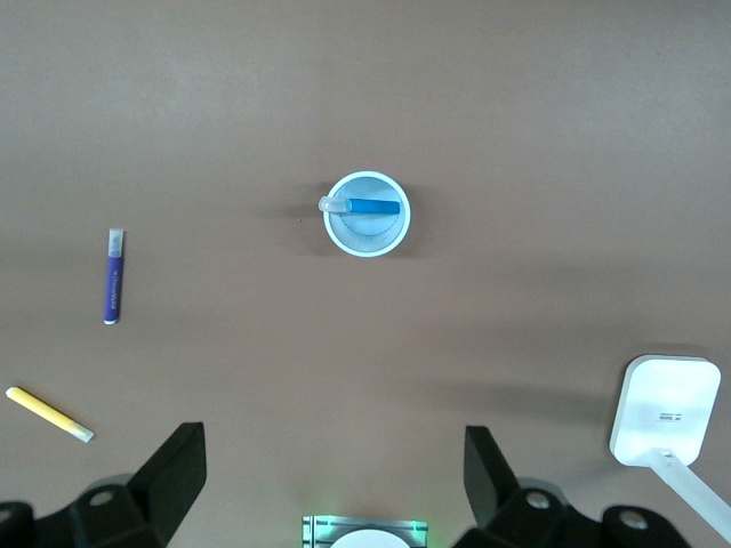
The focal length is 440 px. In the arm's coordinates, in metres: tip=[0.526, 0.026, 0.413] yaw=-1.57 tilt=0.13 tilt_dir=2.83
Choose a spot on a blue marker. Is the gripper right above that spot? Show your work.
Blue marker: at (368, 207)
Spot straight below the gripper: (369, 244)
Offset right in the picture ~ 0.001 m
Offset up in the picture ~ 0.053 m
Picture right, in the arm's axes = (cos(yaw), sin(yaw)) = (cos(-1.57), sin(-1.57)) = (0.001, -1.000)
Picture up, in the arm's axes = (-sin(yaw), cos(yaw)) = (1.000, 0.001)
Move = offset right * picture right + offset up * picture up = 0.001 * (0.001, -1.000) + 0.053 * (1.000, 0.001) = (0.053, -0.001) m
New position = tip + move = (0.526, 0.026) + (0.053, -0.001) = (0.579, 0.025) m
Length of the move = sqrt(0.053**2 + (-0.001)**2) = 0.053 m
Lined up (within 0.02 m)? 0.053 >= 0.02, so no
